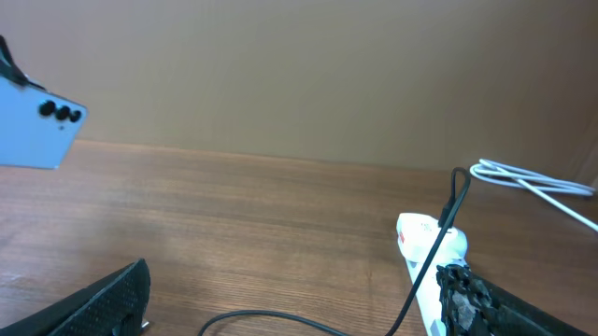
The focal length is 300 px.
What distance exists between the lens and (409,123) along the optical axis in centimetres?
60.2

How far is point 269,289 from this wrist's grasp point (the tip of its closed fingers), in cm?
25.3

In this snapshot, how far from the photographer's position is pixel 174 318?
28.7 cm

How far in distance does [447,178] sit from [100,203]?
2.027ft

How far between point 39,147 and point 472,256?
0.497 meters

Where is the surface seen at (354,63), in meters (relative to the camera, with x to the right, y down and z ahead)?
(0.109, -0.193, 0.561)

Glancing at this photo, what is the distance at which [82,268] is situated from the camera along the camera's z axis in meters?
0.337

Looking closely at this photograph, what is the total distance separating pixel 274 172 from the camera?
586 mm

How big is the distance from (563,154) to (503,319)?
728 millimetres

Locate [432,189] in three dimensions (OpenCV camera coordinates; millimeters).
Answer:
(252, 41, 559)

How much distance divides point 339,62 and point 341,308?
425 mm

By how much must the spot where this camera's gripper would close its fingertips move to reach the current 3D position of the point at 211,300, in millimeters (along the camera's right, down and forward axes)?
(-86, 102, 215)

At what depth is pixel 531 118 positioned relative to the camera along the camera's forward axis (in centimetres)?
57.7

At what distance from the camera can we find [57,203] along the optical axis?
0.450 meters

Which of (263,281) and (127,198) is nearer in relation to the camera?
(263,281)

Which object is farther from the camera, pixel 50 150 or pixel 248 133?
pixel 248 133

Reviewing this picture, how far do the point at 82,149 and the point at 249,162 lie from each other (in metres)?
0.354

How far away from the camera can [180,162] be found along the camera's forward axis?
0.597 meters

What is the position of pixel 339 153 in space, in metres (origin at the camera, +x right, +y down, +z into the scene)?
(0.092, -0.029, 0.643)

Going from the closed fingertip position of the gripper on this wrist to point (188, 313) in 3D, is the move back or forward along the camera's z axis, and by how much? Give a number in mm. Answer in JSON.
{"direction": "forward", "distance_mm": 200}

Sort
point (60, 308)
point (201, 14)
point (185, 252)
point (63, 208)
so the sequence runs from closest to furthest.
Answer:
point (60, 308) → point (185, 252) → point (63, 208) → point (201, 14)

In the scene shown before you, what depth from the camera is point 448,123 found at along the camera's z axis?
0.596 metres

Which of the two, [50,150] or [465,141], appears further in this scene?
[465,141]

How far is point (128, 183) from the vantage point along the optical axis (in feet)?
1.685

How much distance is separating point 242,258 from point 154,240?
0.394ft

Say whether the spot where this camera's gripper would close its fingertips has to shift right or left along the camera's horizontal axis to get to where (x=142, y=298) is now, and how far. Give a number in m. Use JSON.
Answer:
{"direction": "left", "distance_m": 0.046}

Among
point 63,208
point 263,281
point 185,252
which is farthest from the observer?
point 63,208
